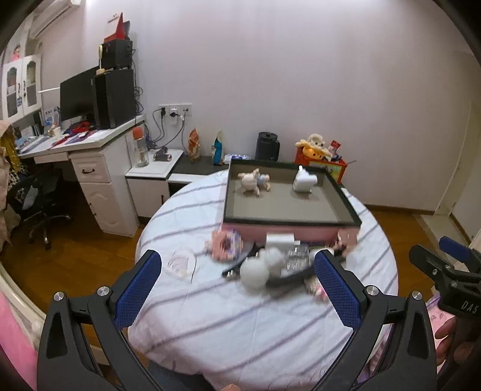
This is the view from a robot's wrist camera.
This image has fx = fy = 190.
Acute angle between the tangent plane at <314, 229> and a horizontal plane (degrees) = 84°
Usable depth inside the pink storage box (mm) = 52 mm
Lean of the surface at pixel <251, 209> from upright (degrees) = 89°
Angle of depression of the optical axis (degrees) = 36°
